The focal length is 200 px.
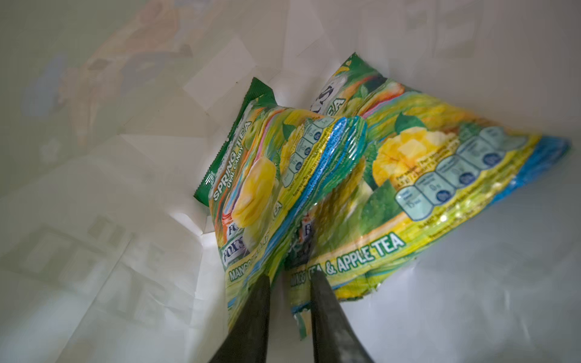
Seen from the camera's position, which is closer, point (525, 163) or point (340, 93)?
point (525, 163)

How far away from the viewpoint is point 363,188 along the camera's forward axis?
9.8cm

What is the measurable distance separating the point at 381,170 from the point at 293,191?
4.4cm

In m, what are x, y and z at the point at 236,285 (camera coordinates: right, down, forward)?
(-0.032, 0.063, 0.121)

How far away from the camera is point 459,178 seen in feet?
0.253

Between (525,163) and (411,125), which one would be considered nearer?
(525,163)

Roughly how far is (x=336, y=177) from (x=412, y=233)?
39 mm

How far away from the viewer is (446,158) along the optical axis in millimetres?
82

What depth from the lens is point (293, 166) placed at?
110mm

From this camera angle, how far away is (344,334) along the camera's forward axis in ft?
0.199

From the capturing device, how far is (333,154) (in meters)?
0.099

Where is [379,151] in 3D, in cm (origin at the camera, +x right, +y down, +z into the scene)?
(4.3, -0.9, 9.7)

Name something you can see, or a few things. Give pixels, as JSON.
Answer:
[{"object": "white floral paper bag", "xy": [94, 245]}]

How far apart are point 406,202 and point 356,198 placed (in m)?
0.021

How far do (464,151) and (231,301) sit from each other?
0.448 feet

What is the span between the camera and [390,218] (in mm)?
87

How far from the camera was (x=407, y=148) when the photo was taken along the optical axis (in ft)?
0.300

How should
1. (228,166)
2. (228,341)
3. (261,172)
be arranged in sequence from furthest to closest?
(228,166) → (261,172) → (228,341)
